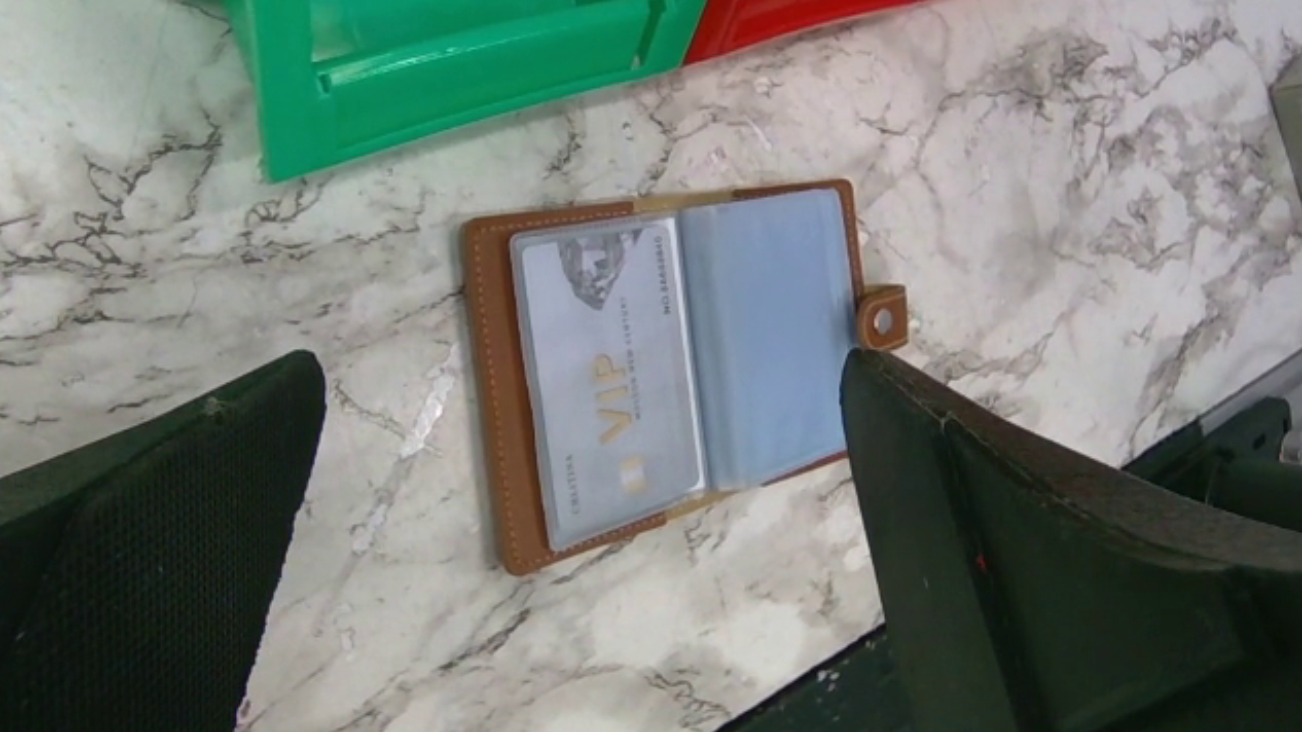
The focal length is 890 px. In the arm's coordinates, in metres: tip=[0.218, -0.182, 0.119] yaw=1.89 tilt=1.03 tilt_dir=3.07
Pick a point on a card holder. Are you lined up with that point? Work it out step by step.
Card holder: at (492, 276)
Spot straight below the gripper: (377, 339)
Offset right in the picture ≈ 0.031 m
Offset up in the picture ≈ 0.017 m
Picture right, in the arm's axes = (cos(yaw), sin(yaw)) = (cos(1.89), sin(1.89)) = (-0.314, 0.949)
Picture up, in the arm's axes = (-sin(yaw), cos(yaw)) = (-0.949, -0.314)
Move = offset right * picture right + offset up * picture up = 0.031 * (-0.314, 0.949) + 0.017 * (-0.949, -0.314) = (-0.026, 0.024) m
Goal = tip + move = (0.218, -0.182) + (-0.026, 0.024) = (0.192, -0.158) m
Length of the move = sqrt((-0.026)^2 + 0.024^2) = 0.035 m
Lined up (within 0.02 m)? 0.035 >= 0.02, so no
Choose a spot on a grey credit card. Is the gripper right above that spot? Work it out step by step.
Grey credit card: at (601, 268)
Spot straight below the gripper: (377, 339)
Offset right in the picture ≈ 0.066 m
Offset up in the picture ≈ 0.020 m
Picture right, in the arm's axes = (cos(yaw), sin(yaw)) = (cos(1.89), sin(1.89)) = (-0.314, 0.949)
Picture up, in the arm's axes = (-sin(yaw), cos(yaw)) = (-0.949, -0.314)
Move = offset right * picture right + offset up * picture up = 0.066 * (-0.314, 0.949) + 0.020 * (-0.949, -0.314) = (-0.040, 0.056) m
Goal = tip + move = (0.218, -0.182) + (-0.040, 0.056) = (0.178, -0.126) m
Length of the move = sqrt((-0.040)^2 + 0.056^2) = 0.069 m
Lined up (within 0.02 m)? 0.069 >= 0.02, so no
